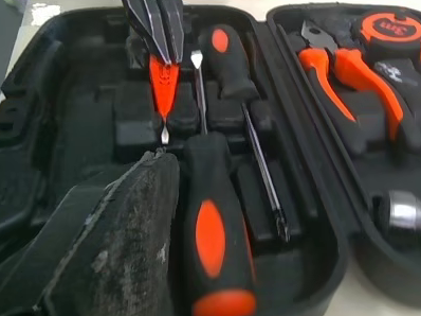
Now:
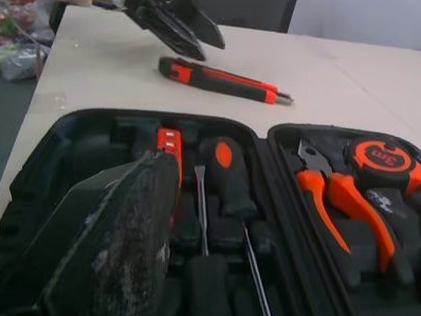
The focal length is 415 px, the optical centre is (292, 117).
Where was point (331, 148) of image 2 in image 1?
[337, 26]
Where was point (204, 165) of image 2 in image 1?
[201, 54]
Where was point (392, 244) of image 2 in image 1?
[401, 111]
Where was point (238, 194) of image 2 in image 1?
[236, 76]
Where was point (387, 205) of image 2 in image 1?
[397, 74]
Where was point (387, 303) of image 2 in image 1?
[396, 167]
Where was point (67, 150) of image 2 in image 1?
[59, 51]
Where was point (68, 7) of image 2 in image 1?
out of view
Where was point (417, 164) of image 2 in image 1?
out of view
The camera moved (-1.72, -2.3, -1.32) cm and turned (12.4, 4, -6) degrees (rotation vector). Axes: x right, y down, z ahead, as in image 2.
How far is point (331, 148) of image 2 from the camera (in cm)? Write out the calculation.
Match in image 1: (337, 26)
Lens distortion: small
Without the rotation = (337, 26) rotated by (-12.4, -4, 6) degrees = (311, 121)
Shift in y = 121 - 148 = -27 px
Pixels from centre = 121 - 117 = 4 px
Depth = (focal length · move down - pixels from centre · move ahead) / shift = (415 · (-2.3) - 4 · (-1.32)) / (-27) = (-954.5 - (-5.28)) / (-27) = -949.22 / (-27) = 35.2 cm
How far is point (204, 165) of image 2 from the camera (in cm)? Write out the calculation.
Match in image 1: (201, 54)
Lens distortion: small
Without the rotation = (201, 54) rotated by (-12.4, -4, 6) degrees = (174, 133)
Shift in y = 133 - 165 = -32 px
Pixels from centre = 133 - 117 = 16 px
Depth = (focal length · move down - pixels from centre · move ahead) / shift = (415 · (-2.3) - 16 · (-1.32)) / (-32) = (-954.5 - (-21.12)) / (-32) = -933.38 / (-32) = 29.2 cm
